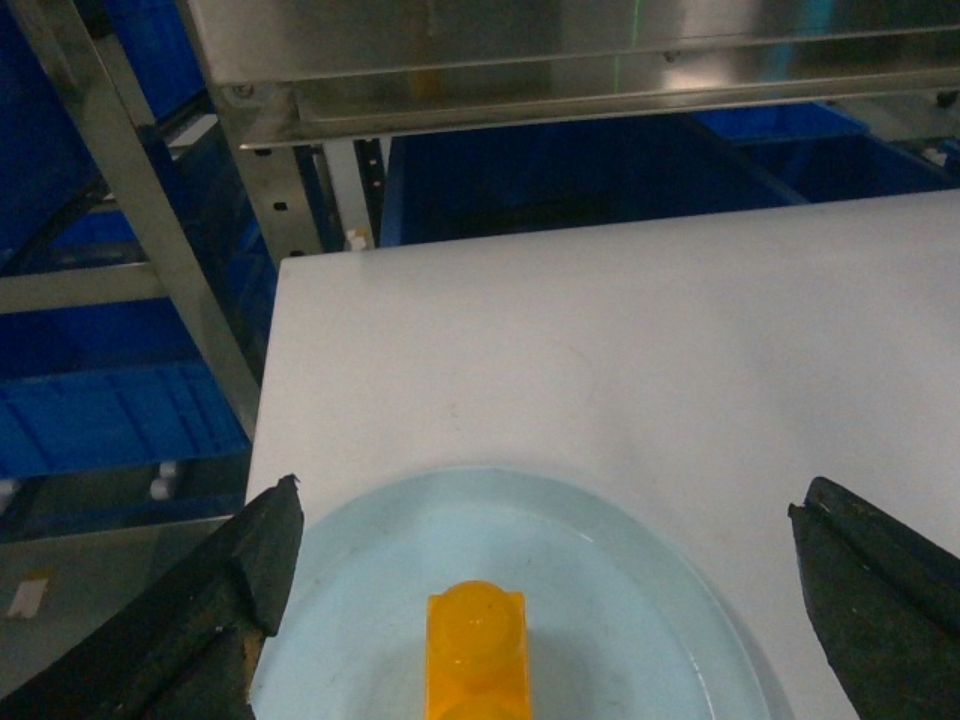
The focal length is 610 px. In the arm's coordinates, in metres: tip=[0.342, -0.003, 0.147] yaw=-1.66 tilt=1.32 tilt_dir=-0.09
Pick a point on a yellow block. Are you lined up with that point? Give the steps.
Yellow block: at (477, 657)
Going straight down, the gripper lands at: (540, 696)
Error right in the image: about -0.018 m
Error up in the image: about 0.006 m
Image right, in the arm's axes = (cos(yaw), sin(yaw)) = (cos(-1.66), sin(-1.66)) = (-0.089, -0.996)
Image up, in the arm's axes = (-sin(yaw), cos(yaw)) = (0.996, -0.089)
Move = error right * image right + error up * image up = -0.018 * (-0.089, -0.996) + 0.006 * (0.996, -0.089) = (0.008, 0.017) m
Goal = tip + move = (0.342, -0.003) + (0.008, 0.017) = (0.350, 0.014) m
Distance to move = sqrt(0.008^2 + 0.017^2) = 0.019 m
Lined up (within 0.02 m)? 0.019 < 0.02, so yes
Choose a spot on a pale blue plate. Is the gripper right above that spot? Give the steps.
Pale blue plate: at (659, 548)
Going straight down, the gripper lands at: (540, 696)
Error right in the image: about 0.050 m
Error up in the image: about 0.060 m
Image right, in the arm's axes = (cos(yaw), sin(yaw)) = (cos(-1.66), sin(-1.66)) = (-0.089, -0.996)
Image up, in the arm's axes = (-sin(yaw), cos(yaw)) = (0.996, -0.089)
Move = error right * image right + error up * image up = 0.050 * (-0.089, -0.996) + 0.060 * (0.996, -0.089) = (0.055, -0.055) m
Goal = tip + move = (0.342, -0.003) + (0.055, -0.055) = (0.397, -0.058) m
Distance to move = sqrt(0.055^2 + (-0.055)^2) = 0.078 m
Lined up (within 0.02 m)? 0.078 >= 0.02, so no
